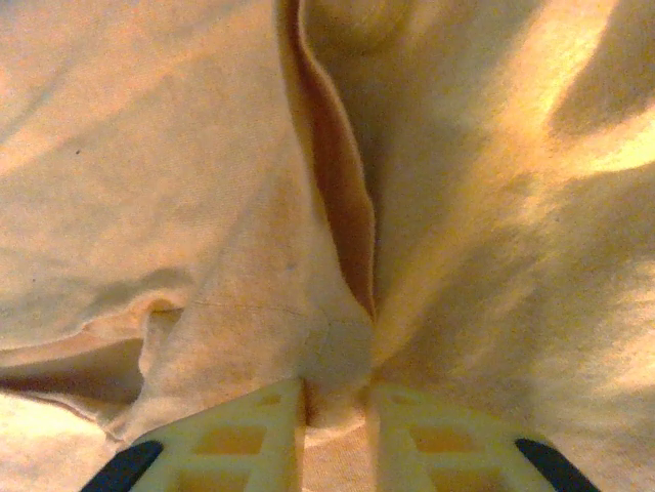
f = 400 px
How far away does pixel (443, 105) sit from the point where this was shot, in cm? It's roughly 8.2 cm from the lens.
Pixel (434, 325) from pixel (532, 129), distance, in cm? My estimate is 4.7 cm.
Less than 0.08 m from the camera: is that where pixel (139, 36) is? nope
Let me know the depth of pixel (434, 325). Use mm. Depth: 94 mm.
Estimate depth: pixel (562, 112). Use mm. Close to 77 mm.
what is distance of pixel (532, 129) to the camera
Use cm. 7.8 cm, roughly.
